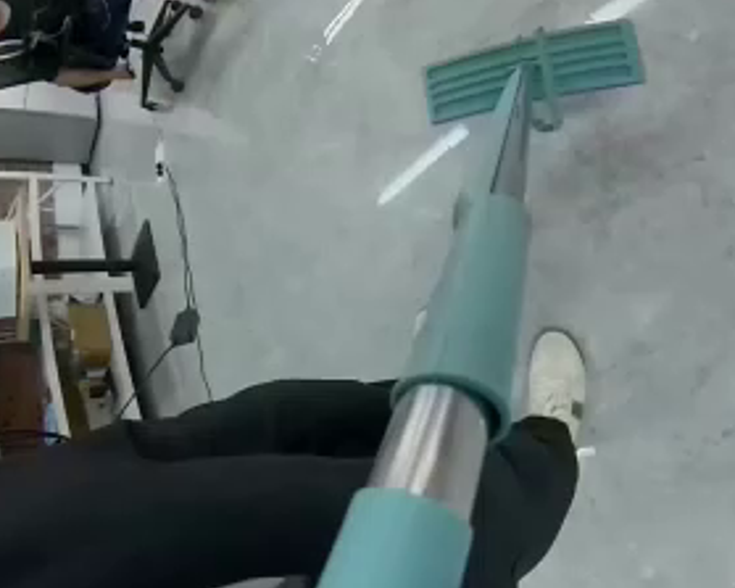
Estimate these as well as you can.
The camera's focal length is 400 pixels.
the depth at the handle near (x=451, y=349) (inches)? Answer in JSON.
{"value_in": 4.1}

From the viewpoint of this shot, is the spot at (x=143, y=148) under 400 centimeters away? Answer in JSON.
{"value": true}

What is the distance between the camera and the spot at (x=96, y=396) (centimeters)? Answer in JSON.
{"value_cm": 215.4}

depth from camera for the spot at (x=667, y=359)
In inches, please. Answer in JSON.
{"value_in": 21.0}

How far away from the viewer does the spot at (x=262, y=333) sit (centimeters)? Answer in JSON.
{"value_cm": 127.5}

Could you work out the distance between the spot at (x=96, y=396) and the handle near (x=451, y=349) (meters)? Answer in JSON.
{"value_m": 2.757}

